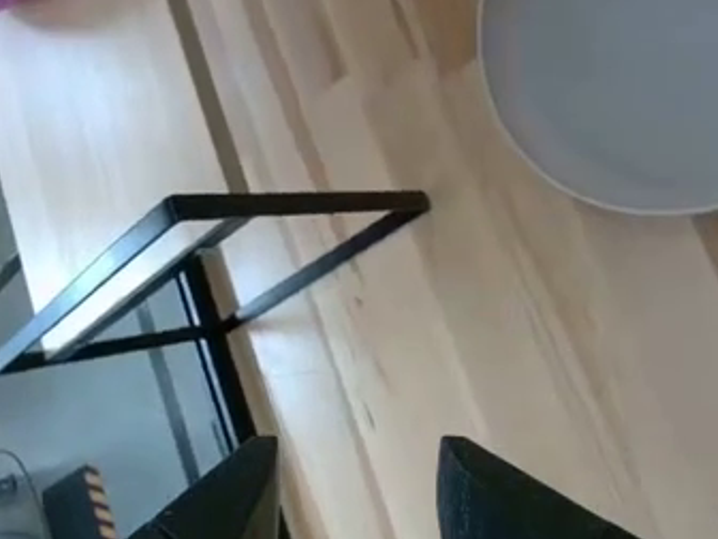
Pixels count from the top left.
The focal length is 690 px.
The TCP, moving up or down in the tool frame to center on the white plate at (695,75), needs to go 0.065 meters up.
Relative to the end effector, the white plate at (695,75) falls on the right.
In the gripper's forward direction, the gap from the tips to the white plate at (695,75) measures 0.219 meters.
